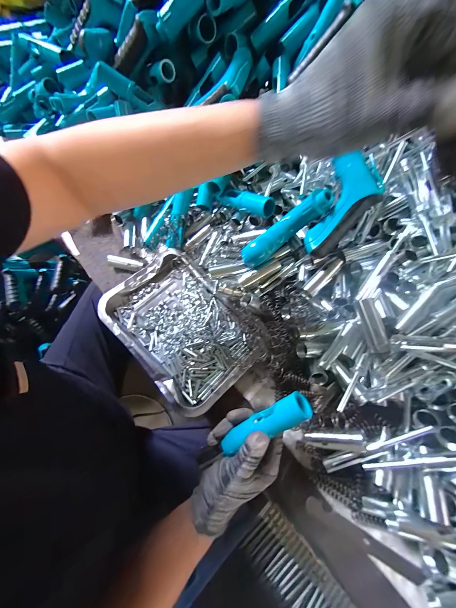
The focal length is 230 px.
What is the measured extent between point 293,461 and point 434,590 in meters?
0.188

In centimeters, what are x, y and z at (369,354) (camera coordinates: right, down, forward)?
(18.5, 6.6, 29.8)

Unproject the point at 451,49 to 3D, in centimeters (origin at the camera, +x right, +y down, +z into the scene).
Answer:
(13.4, -15.3, 13.7)

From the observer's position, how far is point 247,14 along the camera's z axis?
1.238 ft

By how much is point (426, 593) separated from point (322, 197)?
481 millimetres

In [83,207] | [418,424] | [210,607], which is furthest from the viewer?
[210,607]

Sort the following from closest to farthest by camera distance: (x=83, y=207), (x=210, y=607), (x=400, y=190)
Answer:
1. (x=83, y=207)
2. (x=400, y=190)
3. (x=210, y=607)

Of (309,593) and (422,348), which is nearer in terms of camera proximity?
(422,348)

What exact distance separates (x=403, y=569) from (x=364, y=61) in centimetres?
50.1

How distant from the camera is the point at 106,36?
1.324 feet

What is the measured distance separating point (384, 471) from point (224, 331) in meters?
0.276

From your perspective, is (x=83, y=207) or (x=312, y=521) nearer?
(x=83, y=207)

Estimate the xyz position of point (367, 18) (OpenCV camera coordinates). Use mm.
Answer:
(82, -167, 133)

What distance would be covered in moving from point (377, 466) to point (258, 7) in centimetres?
70.3

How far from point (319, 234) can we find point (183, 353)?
274 mm

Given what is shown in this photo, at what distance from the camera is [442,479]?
0.253 m

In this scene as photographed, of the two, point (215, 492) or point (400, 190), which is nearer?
point (215, 492)

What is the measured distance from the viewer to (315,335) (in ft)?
1.080

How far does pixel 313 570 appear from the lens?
47.7 cm

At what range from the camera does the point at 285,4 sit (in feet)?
1.134

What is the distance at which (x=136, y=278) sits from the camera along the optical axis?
411 mm

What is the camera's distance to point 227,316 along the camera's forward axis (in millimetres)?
395

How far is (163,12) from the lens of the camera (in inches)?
13.73
